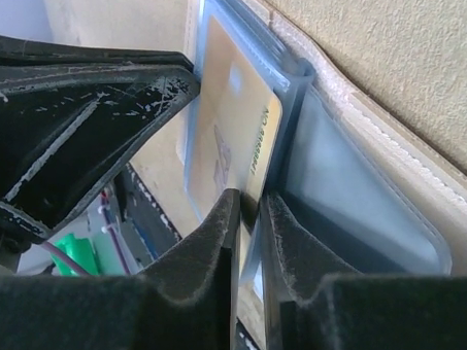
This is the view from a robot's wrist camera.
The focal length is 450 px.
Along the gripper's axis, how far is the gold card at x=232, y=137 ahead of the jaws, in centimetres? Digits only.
1.6
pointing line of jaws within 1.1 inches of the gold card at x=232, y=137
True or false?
True
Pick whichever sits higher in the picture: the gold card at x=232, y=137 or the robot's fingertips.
The gold card at x=232, y=137
